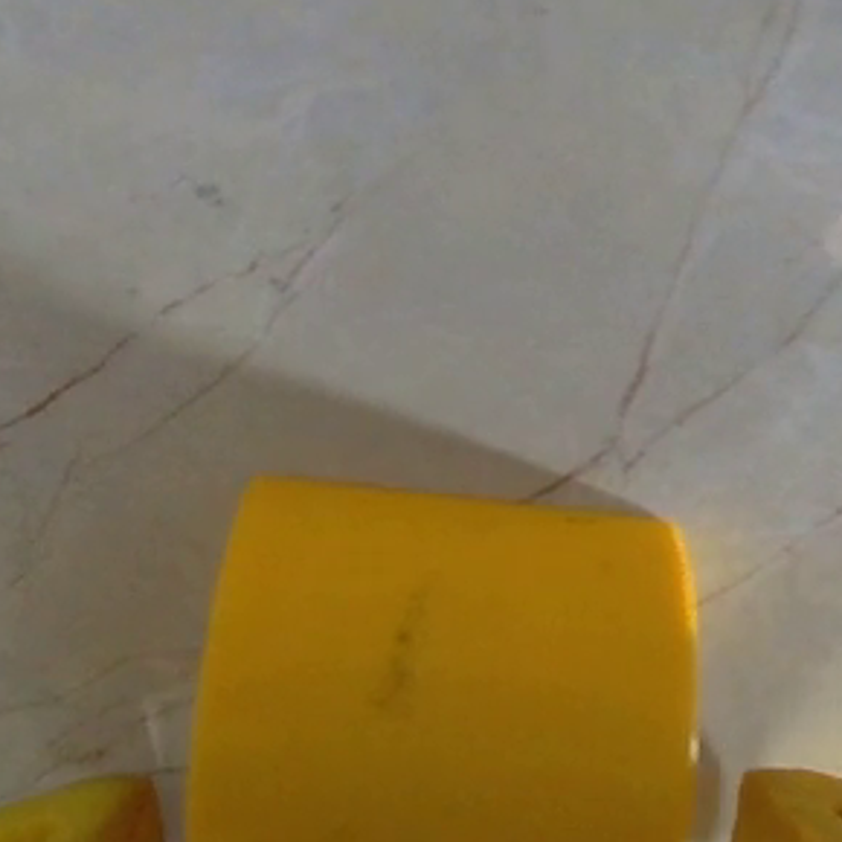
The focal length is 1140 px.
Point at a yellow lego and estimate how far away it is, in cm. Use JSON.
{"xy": [445, 756], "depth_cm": 7.1}
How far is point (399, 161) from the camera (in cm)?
7.3
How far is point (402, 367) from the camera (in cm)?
7.9
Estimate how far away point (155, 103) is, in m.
0.072
